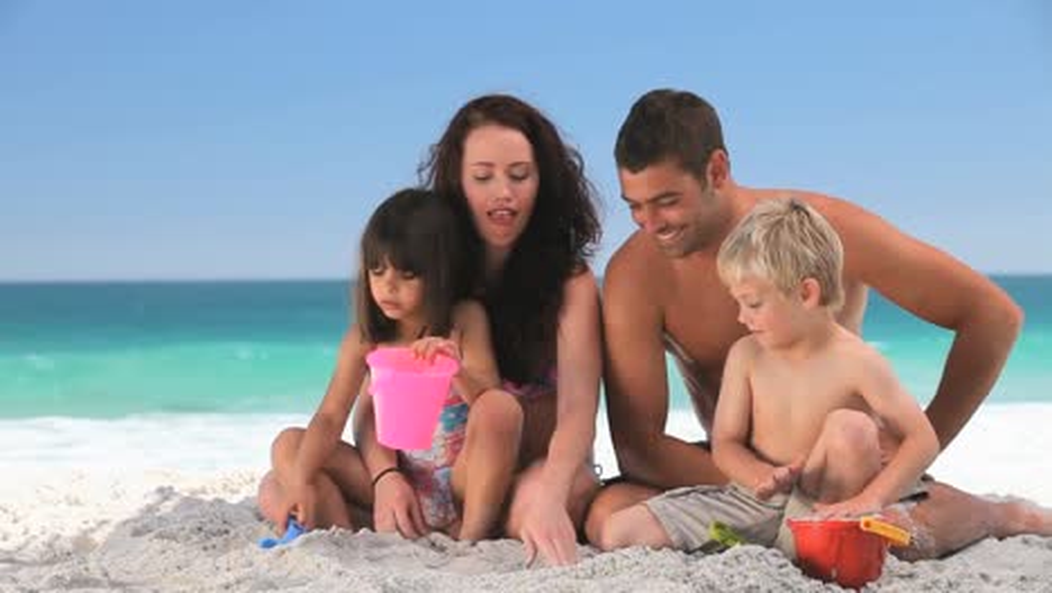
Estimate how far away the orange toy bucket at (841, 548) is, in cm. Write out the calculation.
Endpoints: (791, 540), (911, 537)
Real size ≈ 23.1 cm
Apparent size = sqrt((911 - 791)^2 + (540 - 537)^2) = 120 px
Focal length ≈ 1350 px
Distance = focal length * real size / apparent size = 1350 * 23.1 / 120 = 259.9 cm
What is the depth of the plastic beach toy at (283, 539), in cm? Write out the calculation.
Endpoints: (262, 548), (298, 521)
Real size ≈ 10.4 cm
Apparent size = sqrt((298 - 262)^2 + (548 - 521)^2) = 45 px
Distance = focal length * real size / apparent size = 1350 * 10.4 / 45 = 312.0 cm
